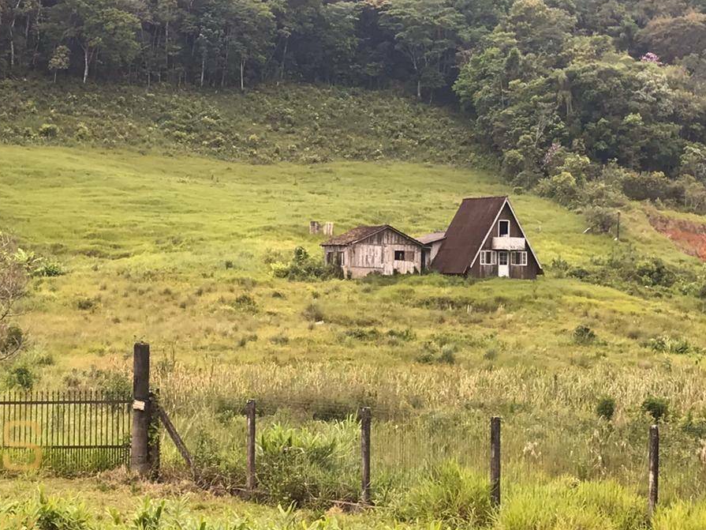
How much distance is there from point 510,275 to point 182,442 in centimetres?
3421

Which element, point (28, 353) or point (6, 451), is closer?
point (6, 451)

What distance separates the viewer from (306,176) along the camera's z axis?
70.9 meters

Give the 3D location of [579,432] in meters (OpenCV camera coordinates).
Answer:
(3.71, 2.74, 13.80)

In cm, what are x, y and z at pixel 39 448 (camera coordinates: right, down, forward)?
(-424, 247, 1102)

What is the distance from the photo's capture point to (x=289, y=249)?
44043mm

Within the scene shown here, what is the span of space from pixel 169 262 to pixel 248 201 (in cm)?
1898

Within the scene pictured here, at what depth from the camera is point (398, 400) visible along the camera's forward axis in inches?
667

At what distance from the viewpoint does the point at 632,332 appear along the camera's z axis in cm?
3180

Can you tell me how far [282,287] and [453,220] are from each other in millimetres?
13938

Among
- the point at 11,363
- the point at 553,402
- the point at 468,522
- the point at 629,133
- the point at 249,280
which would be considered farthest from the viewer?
the point at 629,133

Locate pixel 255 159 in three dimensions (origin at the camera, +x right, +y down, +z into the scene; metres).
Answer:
(-8.92, -9.56, 74.42)

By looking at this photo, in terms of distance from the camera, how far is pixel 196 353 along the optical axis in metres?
24.8

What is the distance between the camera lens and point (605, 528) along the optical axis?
8.77m

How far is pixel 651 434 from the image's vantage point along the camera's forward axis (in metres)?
9.34

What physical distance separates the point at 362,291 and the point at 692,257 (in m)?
27.1

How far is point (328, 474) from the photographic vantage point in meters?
10.9

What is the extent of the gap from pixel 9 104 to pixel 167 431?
235 ft

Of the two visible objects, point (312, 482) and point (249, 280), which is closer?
point (312, 482)

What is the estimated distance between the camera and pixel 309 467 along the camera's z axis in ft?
35.7

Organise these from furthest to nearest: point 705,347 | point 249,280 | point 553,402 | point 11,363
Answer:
1. point 249,280
2. point 705,347
3. point 11,363
4. point 553,402

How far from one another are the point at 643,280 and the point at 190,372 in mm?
30050

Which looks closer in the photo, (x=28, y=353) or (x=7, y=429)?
(x=7, y=429)
